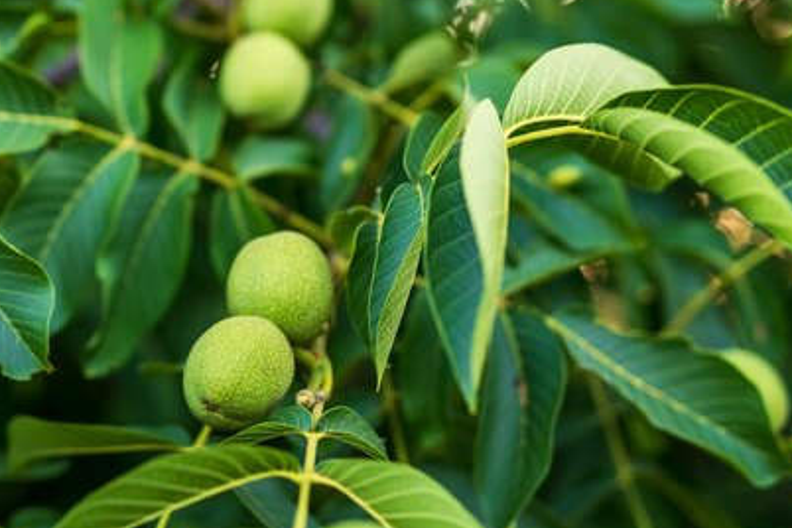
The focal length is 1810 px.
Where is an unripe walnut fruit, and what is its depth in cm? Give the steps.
Pixel: (237, 373)
Endpoints: (198, 416), (278, 328)
Size in pixels = √((278 − 198)² + (416 − 328)²) = 119 px
Actual size ≈ 4.2 cm
Depth = focal length × actual size / size in pixels = 1810 × 4.2 / 119 = 63.9 cm
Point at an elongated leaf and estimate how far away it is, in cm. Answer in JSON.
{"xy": [152, 497], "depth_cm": 56.0}
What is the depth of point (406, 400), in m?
0.767
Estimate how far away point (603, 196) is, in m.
0.808
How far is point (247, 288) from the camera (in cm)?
66.4
